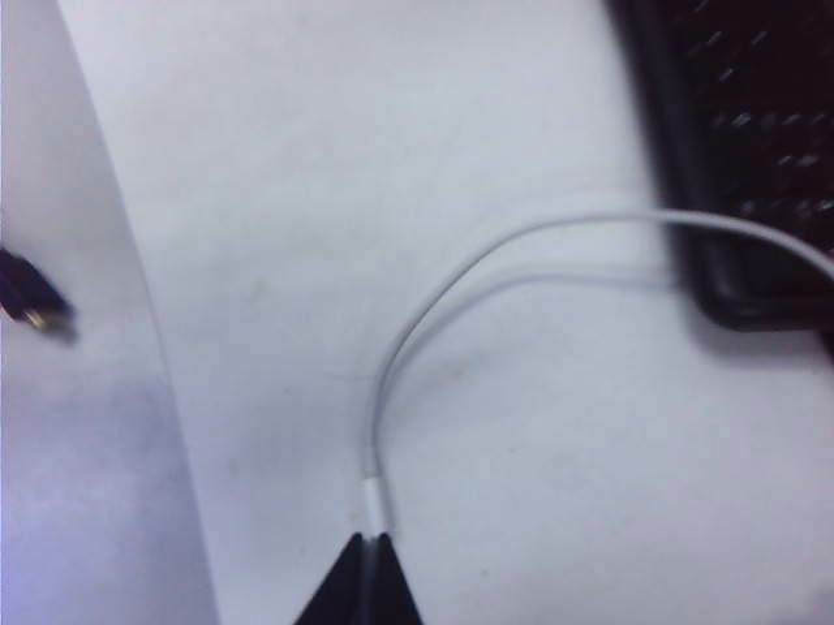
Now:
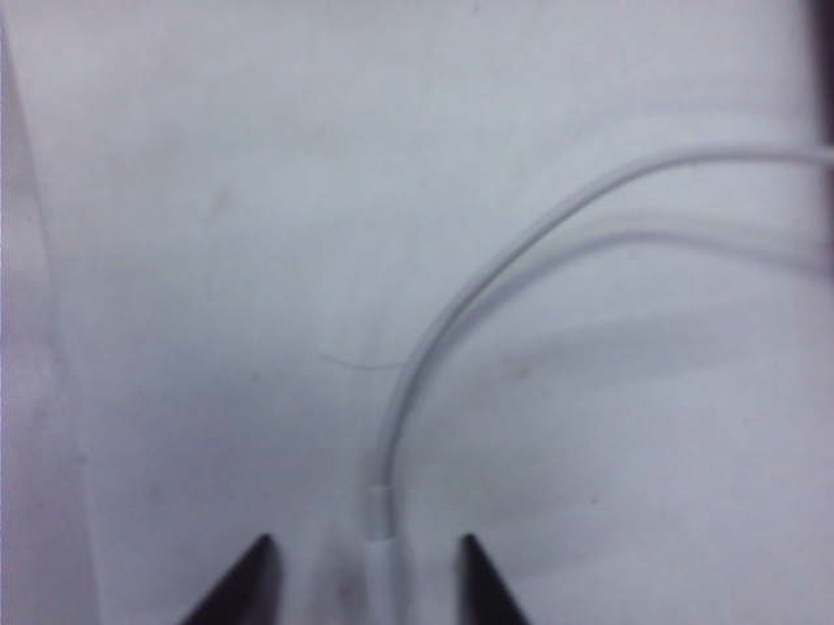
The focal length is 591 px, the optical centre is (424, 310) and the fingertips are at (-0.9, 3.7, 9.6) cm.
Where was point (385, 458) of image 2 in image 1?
[371, 430]
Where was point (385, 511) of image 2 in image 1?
[374, 462]
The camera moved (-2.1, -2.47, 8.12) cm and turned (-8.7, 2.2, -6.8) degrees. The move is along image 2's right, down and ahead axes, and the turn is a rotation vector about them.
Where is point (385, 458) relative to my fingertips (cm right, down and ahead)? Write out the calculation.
Same point in image 1: (371, 430)
Lens distortion: small
Without the rotation = (371, 430) rotated by (8.7, -2.2, 6.8) degrees = (341, 331)
Disparity in y = 331 − 458 = -127 px
Pixels from centre = 331 − 310 = 21 px
Depth = (focal length × move down − pixels from centre × move ahead) ÷ disparity = (591 × (-2.47) − 21 × 8.12) ÷ (-127) = (-1459.77 − 170.52) ÷ (-127) = -1630.29 ÷ (-127) = 12.8 cm
Right of the camera = (x − centre x) × depth ÷ focal length = (385 − 424) × 12.8 ÷ 591 = -0.8 cm
Down from the camera = (y − centre y) × depth ÷ focal length = (458 − 310) × 12.8 ÷ 591 = 3.2 cm
From the fingertips = (right, down, depth) − fingertips = (-0.8, 3.2, 12.8) − (-0.9, 3.7, 9.6) = (0.1, -0.5, 3.2) cm
Between the fingers? no
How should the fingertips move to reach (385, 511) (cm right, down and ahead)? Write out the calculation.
Same point in image 1: (374, 462)
Lens distortion: small
Without the rotation = (374, 462) rotated by (8.7, -2.2, 6.8) degrees = (341, 362)
Disparity in y = 362 − 511 = -149 px
Pixels from centre = 362 − 310 = 52 px
Depth = (focal length × move down − pixels from centre × move ahead) ÷ disparity = (591 × (-2.47) − 52 × 8.12) ÷ (-149) = (-1459.77 − 422.24) ÷ (-149) = -1882.01 ÷ (-149) = 12.6 cm
Right of the camera = (x − centre x) × depth ÷ focal length = (385 − 424) × 12.6 ÷ 591 = -0.8 cm
Down from the camera = (y − centre y) × depth ÷ focal length = (511 − 310) × 12.6 ÷ 591 = 4.3 cm
From the fingertips = (right, down, depth) − fingertips = (-0.8, 4.3, 12.6) − (-0.9, 3.7, 9.6) = (0.1, 0.6, 3.0) cm
Between the fingers? no
